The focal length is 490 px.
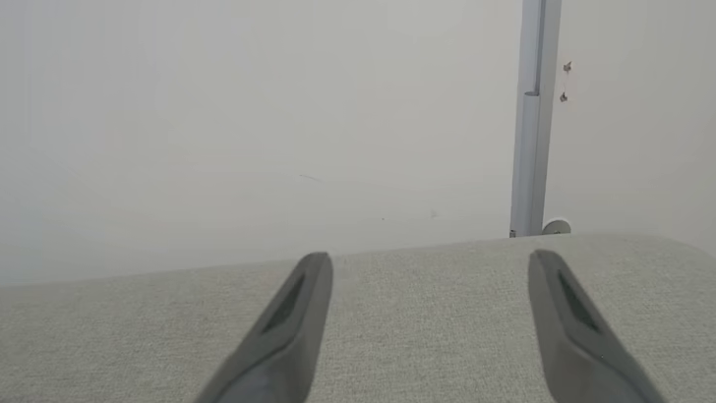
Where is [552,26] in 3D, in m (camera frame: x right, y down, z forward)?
(0.229, -0.208, 0.545)

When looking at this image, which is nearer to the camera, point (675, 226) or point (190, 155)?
point (190, 155)

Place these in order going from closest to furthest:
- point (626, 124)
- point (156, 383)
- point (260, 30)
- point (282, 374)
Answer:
point (282, 374) → point (156, 383) → point (260, 30) → point (626, 124)

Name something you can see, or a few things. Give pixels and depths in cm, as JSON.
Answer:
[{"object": "slim vertical metal rail", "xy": [538, 27], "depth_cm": 54.6}]

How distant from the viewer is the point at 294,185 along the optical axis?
0.593 meters

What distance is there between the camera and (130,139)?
553 millimetres

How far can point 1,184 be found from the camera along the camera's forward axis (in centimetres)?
56.3

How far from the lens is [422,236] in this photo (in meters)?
0.640

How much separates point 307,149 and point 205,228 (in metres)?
0.156

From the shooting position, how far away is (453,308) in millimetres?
357

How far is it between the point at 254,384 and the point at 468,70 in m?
0.519

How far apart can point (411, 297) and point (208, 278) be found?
178 millimetres

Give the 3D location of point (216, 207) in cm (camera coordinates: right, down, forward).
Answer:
(-16.4, 0.7, 59.7)

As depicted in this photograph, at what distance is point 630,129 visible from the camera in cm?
62.2

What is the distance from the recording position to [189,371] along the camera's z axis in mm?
322

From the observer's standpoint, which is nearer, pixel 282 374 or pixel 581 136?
pixel 282 374

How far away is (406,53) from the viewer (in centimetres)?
53.2

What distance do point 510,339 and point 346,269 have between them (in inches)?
6.06
